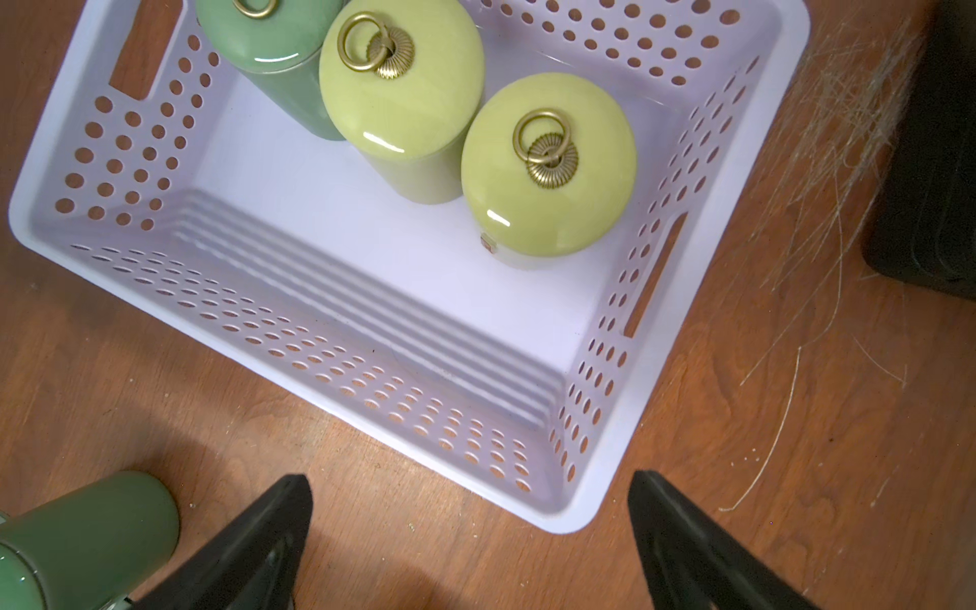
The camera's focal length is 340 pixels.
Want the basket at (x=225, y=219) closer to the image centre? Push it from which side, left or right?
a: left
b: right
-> a
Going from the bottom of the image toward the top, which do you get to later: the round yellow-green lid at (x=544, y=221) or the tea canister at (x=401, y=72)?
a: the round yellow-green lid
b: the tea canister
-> b
